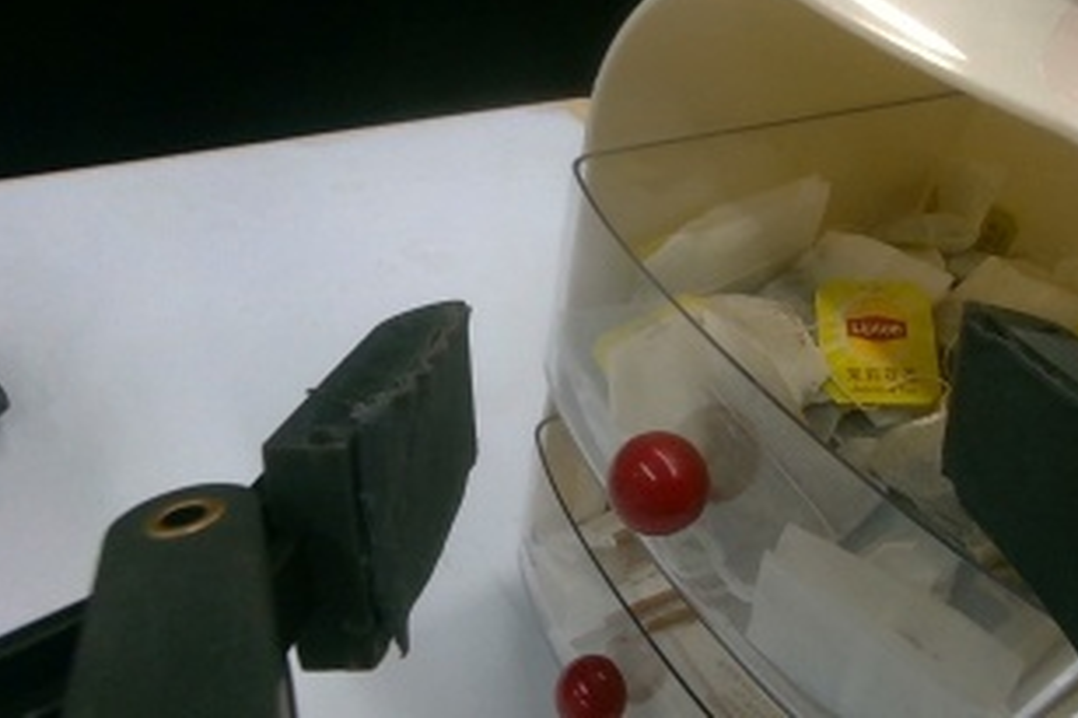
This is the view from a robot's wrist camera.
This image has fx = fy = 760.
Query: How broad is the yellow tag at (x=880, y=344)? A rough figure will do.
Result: Around 0.03 m
